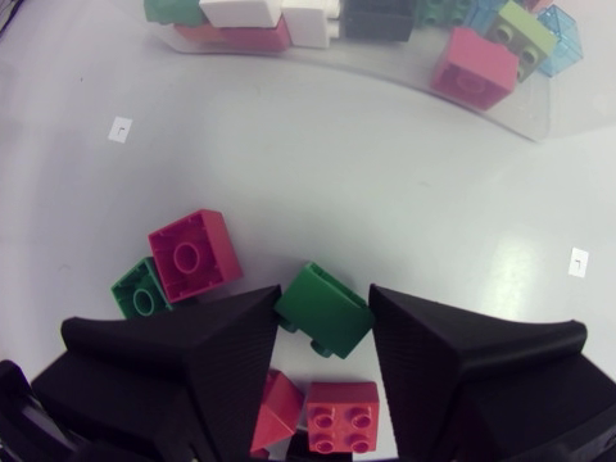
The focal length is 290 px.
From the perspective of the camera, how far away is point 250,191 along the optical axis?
134mm

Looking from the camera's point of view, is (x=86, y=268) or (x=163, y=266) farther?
(x=86, y=268)

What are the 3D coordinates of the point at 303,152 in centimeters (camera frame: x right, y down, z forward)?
(-0.2, -3.6, 13.0)

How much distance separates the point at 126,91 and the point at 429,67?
17.7 centimetres

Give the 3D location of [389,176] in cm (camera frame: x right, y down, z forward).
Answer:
(3.6, -2.4, 12.5)

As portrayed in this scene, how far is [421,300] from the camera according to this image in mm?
100

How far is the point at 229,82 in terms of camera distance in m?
0.14

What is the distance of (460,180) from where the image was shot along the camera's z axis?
0.395 feet

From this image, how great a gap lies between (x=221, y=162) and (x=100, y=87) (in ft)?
0.42

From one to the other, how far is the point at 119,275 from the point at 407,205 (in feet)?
0.53

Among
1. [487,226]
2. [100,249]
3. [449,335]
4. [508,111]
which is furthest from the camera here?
[100,249]

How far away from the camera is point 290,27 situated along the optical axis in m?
0.10

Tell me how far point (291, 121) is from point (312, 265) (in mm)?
69

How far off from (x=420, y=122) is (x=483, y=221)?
5.5 cm

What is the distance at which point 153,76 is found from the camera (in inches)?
5.67

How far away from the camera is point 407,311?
8.6cm

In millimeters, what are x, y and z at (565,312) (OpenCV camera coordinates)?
(141, 49, 111)

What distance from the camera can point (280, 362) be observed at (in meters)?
0.13

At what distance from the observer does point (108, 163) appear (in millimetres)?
148

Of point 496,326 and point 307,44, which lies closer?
point 496,326

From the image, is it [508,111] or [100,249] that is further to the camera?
[100,249]

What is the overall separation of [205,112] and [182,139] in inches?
0.74

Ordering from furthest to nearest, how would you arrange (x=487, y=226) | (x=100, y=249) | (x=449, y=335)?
(x=100, y=249), (x=487, y=226), (x=449, y=335)
